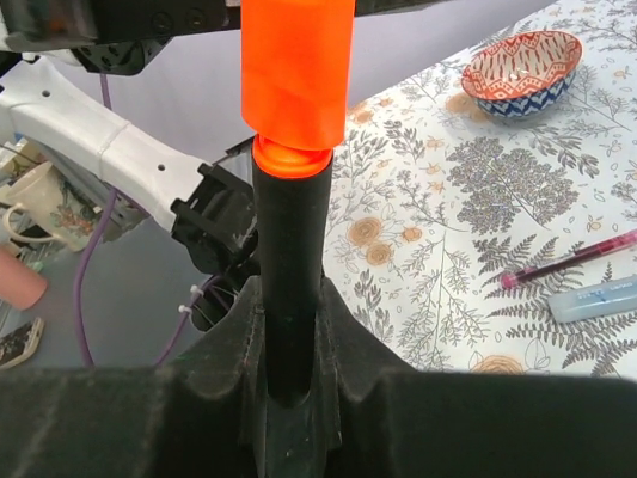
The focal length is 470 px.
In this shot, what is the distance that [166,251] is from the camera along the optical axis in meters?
0.674

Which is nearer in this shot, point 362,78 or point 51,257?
point 362,78

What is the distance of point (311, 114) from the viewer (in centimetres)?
8.6

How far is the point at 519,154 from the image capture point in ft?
1.608

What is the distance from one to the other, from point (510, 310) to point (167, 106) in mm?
562

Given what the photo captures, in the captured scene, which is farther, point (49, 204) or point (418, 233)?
point (49, 204)

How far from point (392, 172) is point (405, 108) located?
0.126 meters

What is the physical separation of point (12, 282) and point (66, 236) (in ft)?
0.354

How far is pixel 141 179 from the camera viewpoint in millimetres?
416

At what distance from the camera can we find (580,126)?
479 mm

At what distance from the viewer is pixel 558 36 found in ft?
1.640

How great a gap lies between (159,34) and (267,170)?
7.1 cm

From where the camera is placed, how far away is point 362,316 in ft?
1.468

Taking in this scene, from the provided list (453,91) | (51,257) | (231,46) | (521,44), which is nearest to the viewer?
(521,44)

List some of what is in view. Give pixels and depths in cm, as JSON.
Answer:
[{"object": "thick black marker", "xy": [292, 282], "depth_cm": 11.2}, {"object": "orange-red cap", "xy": [292, 49], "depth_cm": 7.9}, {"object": "thin maroon-red pen", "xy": [598, 252], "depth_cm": 37.9}, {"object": "light-blue marker", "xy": [622, 290], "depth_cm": 34.3}]

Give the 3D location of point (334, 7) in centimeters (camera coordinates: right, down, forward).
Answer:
(0.3, -3.8, 7.6)

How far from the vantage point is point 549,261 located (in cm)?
39.6

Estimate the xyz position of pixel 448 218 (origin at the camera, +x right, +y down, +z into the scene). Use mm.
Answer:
(130, -21, 476)
